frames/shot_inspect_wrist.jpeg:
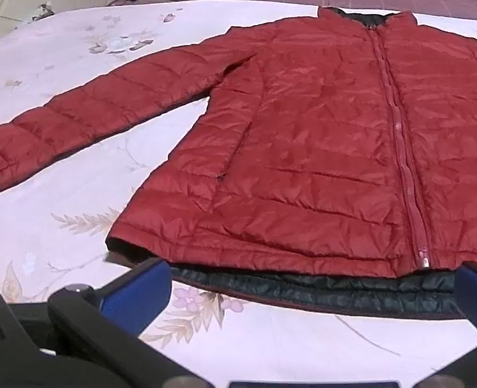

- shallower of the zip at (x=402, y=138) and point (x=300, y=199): point (x=300, y=199)
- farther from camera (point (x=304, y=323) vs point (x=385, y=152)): point (x=385, y=152)
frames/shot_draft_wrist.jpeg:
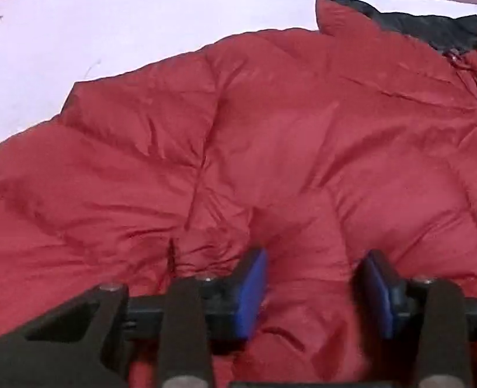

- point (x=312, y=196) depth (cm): 17.1
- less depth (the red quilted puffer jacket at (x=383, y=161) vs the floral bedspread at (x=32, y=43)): red quilted puffer jacket
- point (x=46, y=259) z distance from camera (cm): 14.9
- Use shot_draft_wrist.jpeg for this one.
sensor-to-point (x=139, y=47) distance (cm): 31.8
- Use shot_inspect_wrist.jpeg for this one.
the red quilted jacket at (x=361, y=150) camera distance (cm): 42.8
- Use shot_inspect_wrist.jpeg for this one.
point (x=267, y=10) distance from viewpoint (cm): 87.6
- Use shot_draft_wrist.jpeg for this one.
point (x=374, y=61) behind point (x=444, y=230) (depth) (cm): 10.8
